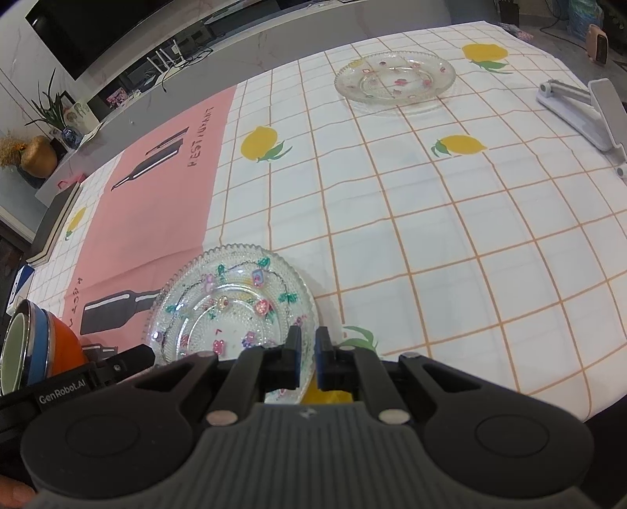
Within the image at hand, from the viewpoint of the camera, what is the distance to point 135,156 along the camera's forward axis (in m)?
0.483

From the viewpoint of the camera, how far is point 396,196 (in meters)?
0.226

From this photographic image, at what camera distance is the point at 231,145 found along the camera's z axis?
0.350m

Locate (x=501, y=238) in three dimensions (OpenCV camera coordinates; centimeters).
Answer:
(13.8, -1.8, 17.8)

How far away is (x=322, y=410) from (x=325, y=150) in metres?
0.267

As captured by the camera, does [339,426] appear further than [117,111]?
No

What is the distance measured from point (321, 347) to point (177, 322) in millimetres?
146

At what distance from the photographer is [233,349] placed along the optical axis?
0.186 metres

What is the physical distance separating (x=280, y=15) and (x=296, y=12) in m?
0.136

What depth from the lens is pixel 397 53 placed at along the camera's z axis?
0.322m

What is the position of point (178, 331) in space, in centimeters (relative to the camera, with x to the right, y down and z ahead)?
(-9.8, 5.1, 20.2)

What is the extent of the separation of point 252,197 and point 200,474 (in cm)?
26.8

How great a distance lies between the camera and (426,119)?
0.259 metres

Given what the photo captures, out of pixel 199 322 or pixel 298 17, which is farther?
pixel 298 17

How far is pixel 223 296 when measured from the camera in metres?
0.204

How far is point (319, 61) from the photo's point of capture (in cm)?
41.1

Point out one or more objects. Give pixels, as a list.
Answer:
- white folding stand (580, 110)

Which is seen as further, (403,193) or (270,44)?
(270,44)
